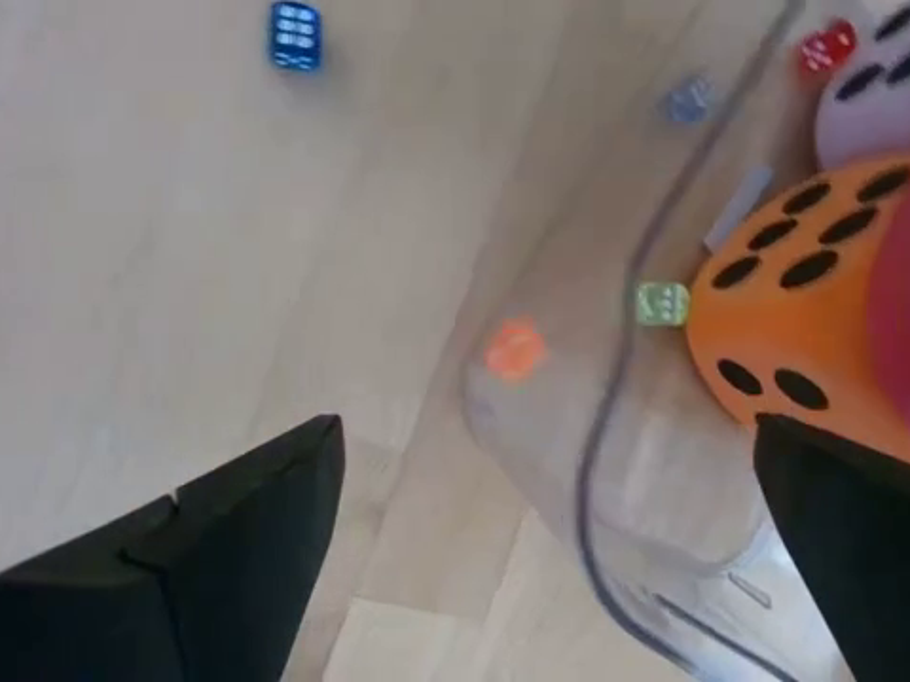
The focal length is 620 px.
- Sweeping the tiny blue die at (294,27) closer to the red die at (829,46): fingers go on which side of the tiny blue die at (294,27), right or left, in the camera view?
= left
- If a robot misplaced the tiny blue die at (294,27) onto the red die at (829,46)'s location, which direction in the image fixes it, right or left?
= left
